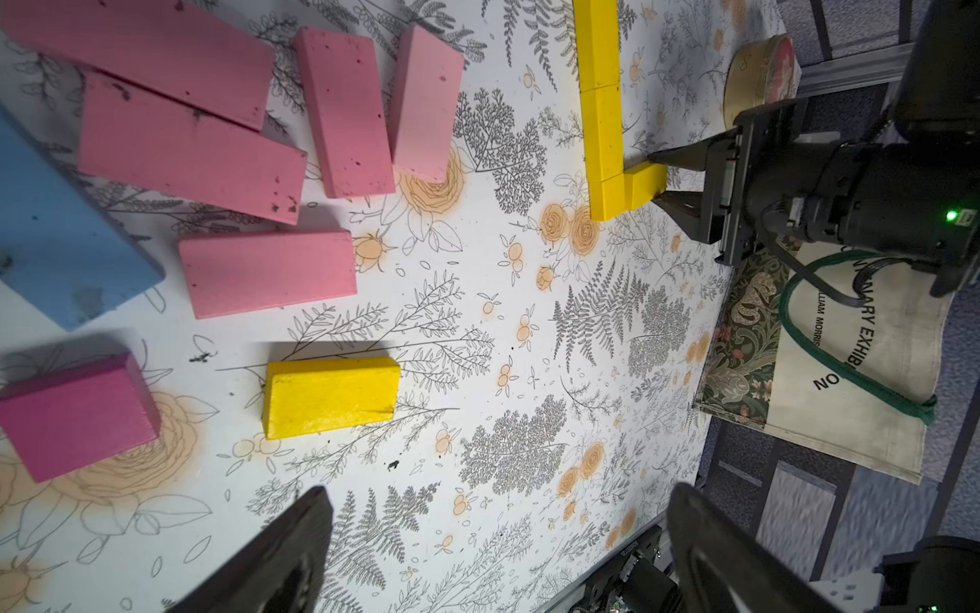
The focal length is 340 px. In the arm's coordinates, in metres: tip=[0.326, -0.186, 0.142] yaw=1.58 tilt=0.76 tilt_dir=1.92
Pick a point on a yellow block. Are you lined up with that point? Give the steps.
Yellow block: pixel (321, 394)
Spot straight below the gripper: (353, 373)
Error right in the image ≈ -0.015 m
Error up in the image ≈ -0.006 m
Image right, in the arm's axes = (cos(yaw), sin(yaw)) = (cos(1.58), sin(1.58)) = (-0.009, 1.000)
Image up, in the arm's axes = (-sin(yaw), cos(yaw)) = (-1.000, -0.009)
Move = error right · image right + error up · image up = -0.015 · (-0.009, 1.000) + (-0.006) · (-1.000, -0.009) = (0.006, -0.015) m
Target = tip + move = (0.326, -0.186) + (0.006, -0.015) = (0.332, -0.201) m
Distance to move = √(0.006² + (-0.015)²) = 0.016 m
Lined up (within 0.02 m)? 0.016 < 0.02, so yes
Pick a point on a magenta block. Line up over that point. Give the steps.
Magenta block: pixel (338, 65)
Spot straight below the gripper: (353, 373)
Error right in the image ≈ 0.004 m
Error up in the image ≈ 0.128 m
Image right, in the arm's axes = (cos(yaw), sin(yaw)) = (cos(1.58), sin(1.58)) = (-0.009, 1.000)
Image up, in the arm's axes = (-sin(yaw), cos(yaw)) = (-1.000, -0.009)
Move = error right · image right + error up · image up = 0.004 · (-0.009, 1.000) + 0.128 · (-1.000, -0.009) = (-0.128, 0.003) m
Target = tip + move = (0.326, -0.186) + (-0.128, 0.003) = (0.198, -0.183) m
Distance to move = √((-0.128)² + 0.003²) = 0.128 m
Lined up before moving (within 0.02 m)? 0.128 ≥ 0.02, so no
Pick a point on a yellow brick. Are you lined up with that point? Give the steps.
Yellow brick: pixel (600, 100)
Spot straight below the gripper: (353, 373)
Error right in the image ≈ 0.184 m
Error up in the image ≈ 0.146 m
Image right, in the arm's axes = (cos(yaw), sin(yaw)) = (cos(1.58), sin(1.58)) = (-0.009, 1.000)
Image up, in the arm's axes = (-sin(yaw), cos(yaw)) = (-1.000, -0.009)
Move = error right · image right + error up · image up = 0.184 · (-0.009, 1.000) + 0.146 · (-1.000, -0.009) = (-0.148, 0.183) m
Target = tip + move = (0.326, -0.186) + (-0.148, 0.183) = (0.178, -0.003) m
Distance to move = √((-0.148)² + 0.183²) = 0.235 m
Lined up (within 0.02 m)? 0.235 ≥ 0.02, so no
